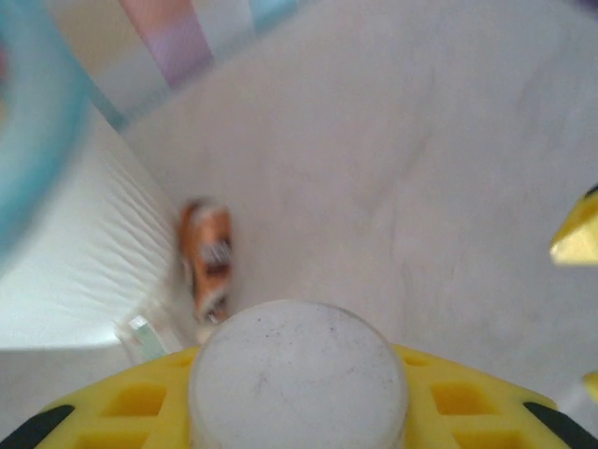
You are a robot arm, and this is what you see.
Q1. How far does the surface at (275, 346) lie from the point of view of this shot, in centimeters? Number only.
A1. 7.1

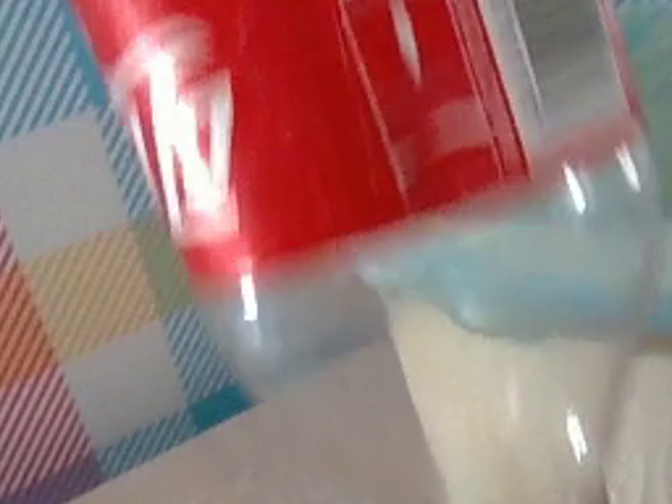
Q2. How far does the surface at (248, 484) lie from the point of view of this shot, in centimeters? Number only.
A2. 74.3

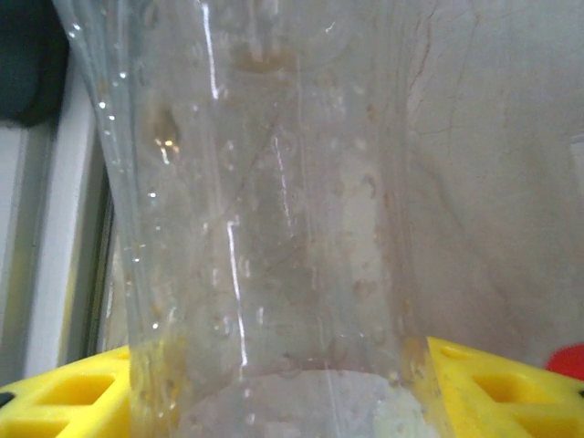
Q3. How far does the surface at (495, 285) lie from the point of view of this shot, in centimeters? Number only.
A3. 11.0

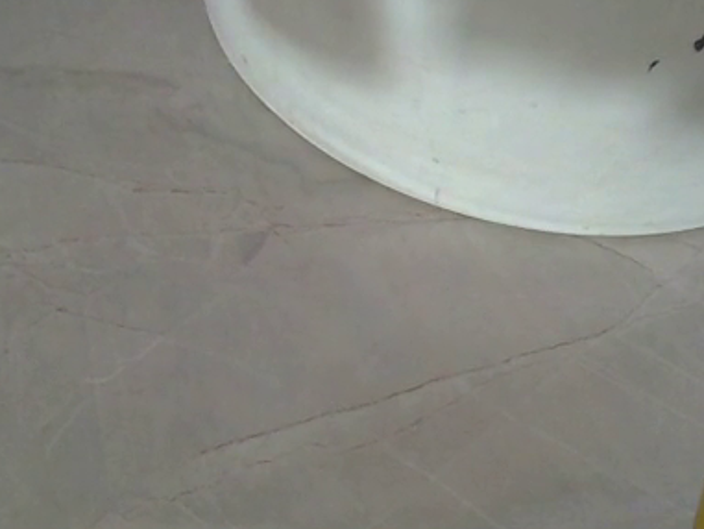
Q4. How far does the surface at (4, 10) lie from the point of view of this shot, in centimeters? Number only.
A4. 21.9

